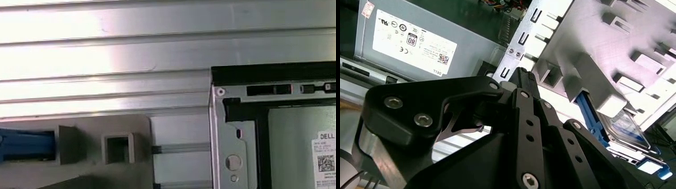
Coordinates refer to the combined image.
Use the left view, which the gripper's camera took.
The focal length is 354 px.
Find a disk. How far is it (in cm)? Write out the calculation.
Position in the image: (4, 144)
Endpoints: (3, 129), (4, 162)
Apparent size = √((4 − 3)² + (162 − 129)²) = 33 px
Real size ≈ 2.4 cm
Distance from the camera = focal length × real size ÷ apparent size = 354 × 2.4 ÷ 33 = 25.7 cm
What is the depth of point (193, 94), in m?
0.378
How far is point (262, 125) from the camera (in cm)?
20.8
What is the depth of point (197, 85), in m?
0.379
